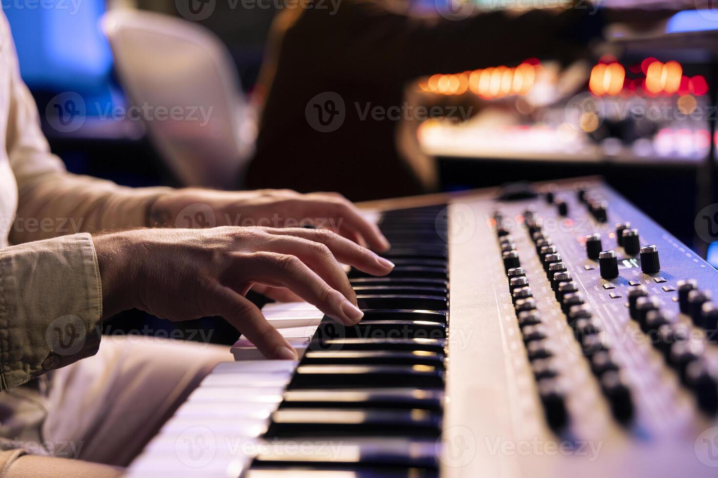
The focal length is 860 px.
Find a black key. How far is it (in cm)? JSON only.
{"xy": [354, 423], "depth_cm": 45.6}
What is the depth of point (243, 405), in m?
0.481
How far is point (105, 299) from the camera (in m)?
0.527
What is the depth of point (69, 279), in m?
0.516
